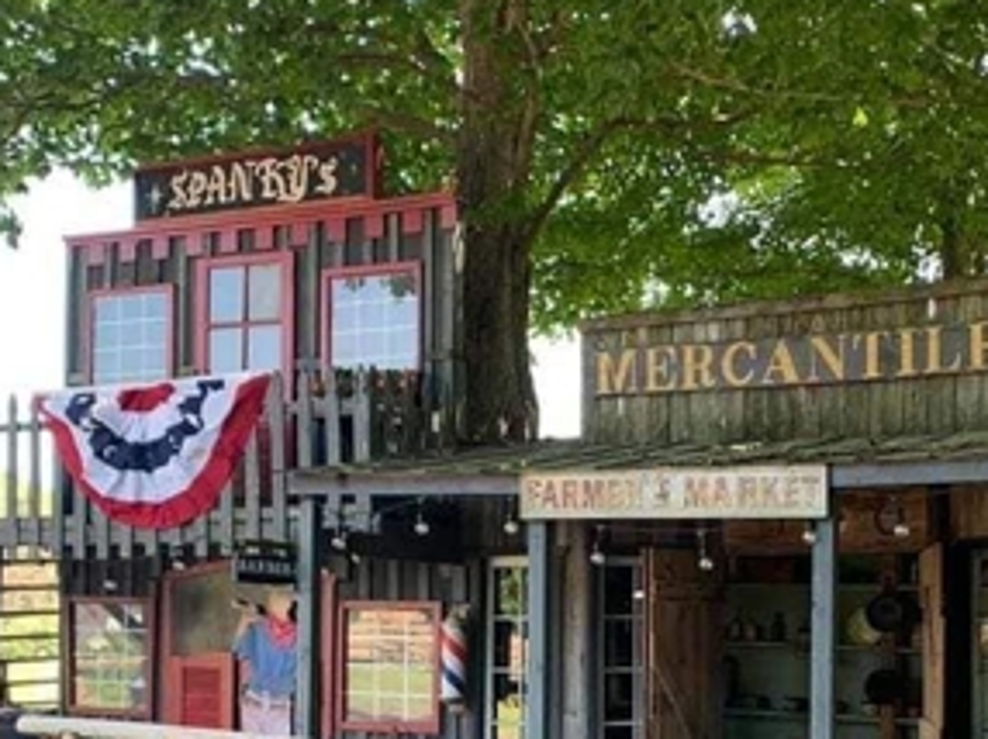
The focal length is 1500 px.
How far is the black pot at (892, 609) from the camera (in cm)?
992.2
